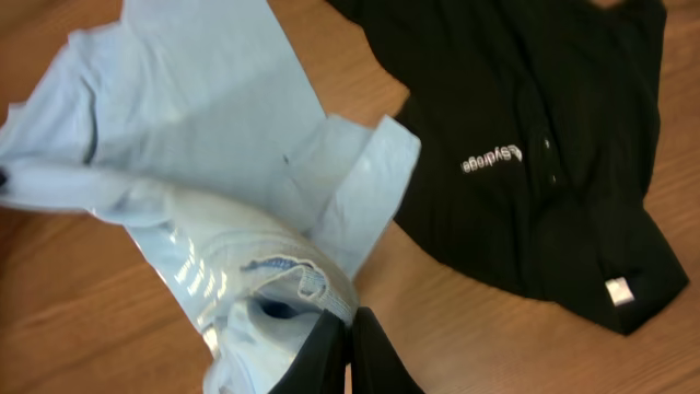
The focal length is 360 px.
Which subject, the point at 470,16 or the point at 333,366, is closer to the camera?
the point at 333,366

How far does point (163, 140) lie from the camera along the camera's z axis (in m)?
0.44

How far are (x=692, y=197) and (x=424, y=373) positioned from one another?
1.184 ft

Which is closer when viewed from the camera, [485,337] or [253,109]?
[485,337]

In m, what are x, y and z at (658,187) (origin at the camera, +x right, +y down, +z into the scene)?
(0.354, -0.009, 0.399)

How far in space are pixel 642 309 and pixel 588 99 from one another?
235 millimetres

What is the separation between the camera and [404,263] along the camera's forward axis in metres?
0.41

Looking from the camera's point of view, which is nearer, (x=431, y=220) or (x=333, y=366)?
(x=333, y=366)

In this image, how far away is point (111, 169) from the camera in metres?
0.41

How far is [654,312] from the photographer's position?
37.6 cm

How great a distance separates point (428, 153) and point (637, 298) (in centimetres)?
27.0

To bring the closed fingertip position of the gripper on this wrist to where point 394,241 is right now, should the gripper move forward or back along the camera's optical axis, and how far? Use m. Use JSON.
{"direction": "forward", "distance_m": 0.320}

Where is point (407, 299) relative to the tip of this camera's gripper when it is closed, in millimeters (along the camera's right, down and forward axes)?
(70, 85, 314)

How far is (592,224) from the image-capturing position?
38.2 cm

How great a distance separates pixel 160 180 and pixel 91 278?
5.92 inches

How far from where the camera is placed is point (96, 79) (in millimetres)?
447

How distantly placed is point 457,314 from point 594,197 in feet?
0.65

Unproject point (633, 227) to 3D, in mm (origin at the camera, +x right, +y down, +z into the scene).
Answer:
(311, 34, 380)

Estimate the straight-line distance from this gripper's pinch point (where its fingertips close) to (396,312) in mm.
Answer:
334

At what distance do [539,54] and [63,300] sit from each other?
0.65m

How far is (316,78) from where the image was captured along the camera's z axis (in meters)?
0.44

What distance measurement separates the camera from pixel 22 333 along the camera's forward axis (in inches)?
17.25

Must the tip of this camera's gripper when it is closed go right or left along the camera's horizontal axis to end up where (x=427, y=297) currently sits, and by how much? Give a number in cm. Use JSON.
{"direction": "right", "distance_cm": 9.2}

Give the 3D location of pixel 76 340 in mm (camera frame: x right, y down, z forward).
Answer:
(-334, 179, 433)

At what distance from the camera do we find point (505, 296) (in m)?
0.40
